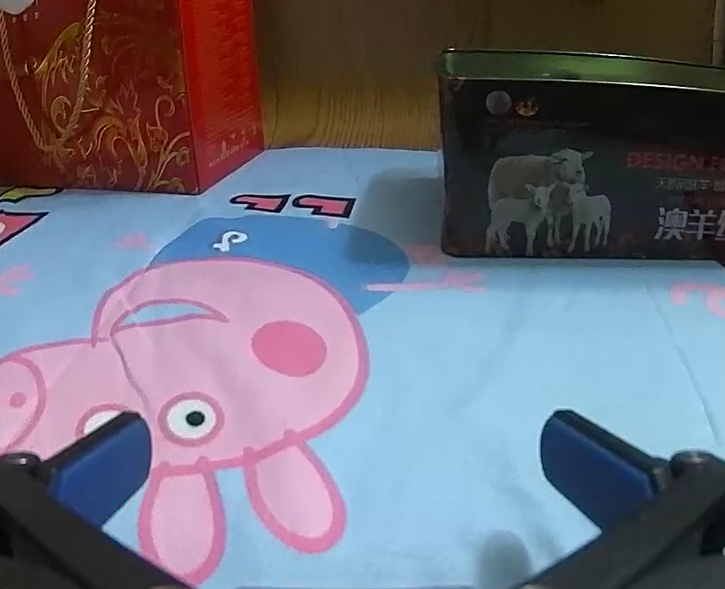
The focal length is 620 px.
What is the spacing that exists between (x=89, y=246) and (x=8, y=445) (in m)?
0.160

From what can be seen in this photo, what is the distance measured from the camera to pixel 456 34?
442 mm

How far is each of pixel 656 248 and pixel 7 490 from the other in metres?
0.284

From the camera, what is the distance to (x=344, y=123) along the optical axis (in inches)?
19.34

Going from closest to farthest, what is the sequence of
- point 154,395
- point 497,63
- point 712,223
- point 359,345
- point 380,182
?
point 154,395
point 359,345
point 712,223
point 497,63
point 380,182

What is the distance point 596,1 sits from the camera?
407 millimetres

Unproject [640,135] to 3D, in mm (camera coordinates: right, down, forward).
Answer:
(125, -70, 254)

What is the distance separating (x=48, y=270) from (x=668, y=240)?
0.316 m

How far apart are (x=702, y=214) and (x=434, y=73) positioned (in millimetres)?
259

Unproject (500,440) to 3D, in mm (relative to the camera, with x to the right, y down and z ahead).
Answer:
(43, 46, 187)

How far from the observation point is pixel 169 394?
0.213 m

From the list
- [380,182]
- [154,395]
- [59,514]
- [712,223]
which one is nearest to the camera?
[59,514]

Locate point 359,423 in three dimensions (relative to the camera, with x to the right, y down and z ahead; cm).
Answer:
(-0.1, 4.2, 19.8)

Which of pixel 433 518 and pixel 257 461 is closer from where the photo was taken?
pixel 433 518

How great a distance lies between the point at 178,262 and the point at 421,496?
18.5 cm

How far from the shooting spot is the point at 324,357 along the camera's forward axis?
229 mm

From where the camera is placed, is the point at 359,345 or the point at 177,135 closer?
the point at 359,345

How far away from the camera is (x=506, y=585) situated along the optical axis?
0.465 feet

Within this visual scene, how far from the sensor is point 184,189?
0.394 m

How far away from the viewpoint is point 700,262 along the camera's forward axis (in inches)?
10.81

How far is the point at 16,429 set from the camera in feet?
0.642

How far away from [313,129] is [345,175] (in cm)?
11.4

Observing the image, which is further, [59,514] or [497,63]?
[497,63]
